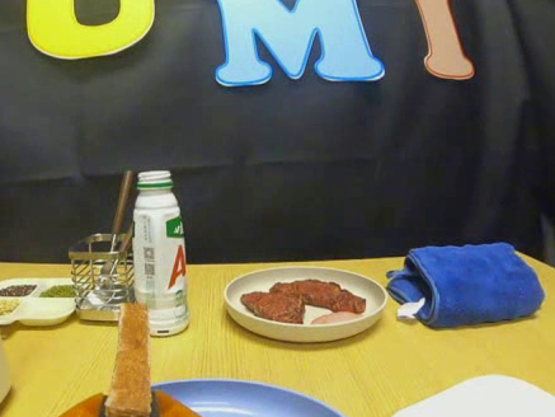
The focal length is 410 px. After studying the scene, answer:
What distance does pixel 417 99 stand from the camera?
85.8cm

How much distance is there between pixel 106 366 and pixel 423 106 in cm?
84.7

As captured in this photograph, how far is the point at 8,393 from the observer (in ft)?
0.85

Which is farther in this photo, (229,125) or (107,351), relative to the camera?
(229,125)

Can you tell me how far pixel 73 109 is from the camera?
69.7 centimetres

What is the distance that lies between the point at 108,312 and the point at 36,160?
17.55 inches

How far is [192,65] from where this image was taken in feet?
2.45

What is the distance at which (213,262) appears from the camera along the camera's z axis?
80.1 cm

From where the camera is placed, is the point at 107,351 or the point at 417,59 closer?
the point at 107,351

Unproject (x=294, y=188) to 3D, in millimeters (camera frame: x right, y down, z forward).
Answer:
(34, -44, 819)

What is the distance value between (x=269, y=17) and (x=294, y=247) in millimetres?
542

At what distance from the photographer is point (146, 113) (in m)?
0.74

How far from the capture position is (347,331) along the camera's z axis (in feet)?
1.43

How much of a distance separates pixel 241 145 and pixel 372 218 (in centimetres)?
32.8

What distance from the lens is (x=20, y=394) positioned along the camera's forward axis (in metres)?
0.26

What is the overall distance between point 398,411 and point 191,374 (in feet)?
0.67

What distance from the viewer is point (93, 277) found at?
44.4cm

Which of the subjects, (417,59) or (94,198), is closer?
(94,198)

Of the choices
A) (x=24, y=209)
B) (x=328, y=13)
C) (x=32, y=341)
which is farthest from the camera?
(x=328, y=13)

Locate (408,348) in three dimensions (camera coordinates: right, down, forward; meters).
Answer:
(0.169, 0.181, 0.444)

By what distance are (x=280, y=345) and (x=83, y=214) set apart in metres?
0.50

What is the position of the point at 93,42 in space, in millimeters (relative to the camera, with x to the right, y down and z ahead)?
(-338, -390, 696)

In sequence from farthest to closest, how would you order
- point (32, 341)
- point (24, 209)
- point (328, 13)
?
point (328, 13)
point (24, 209)
point (32, 341)
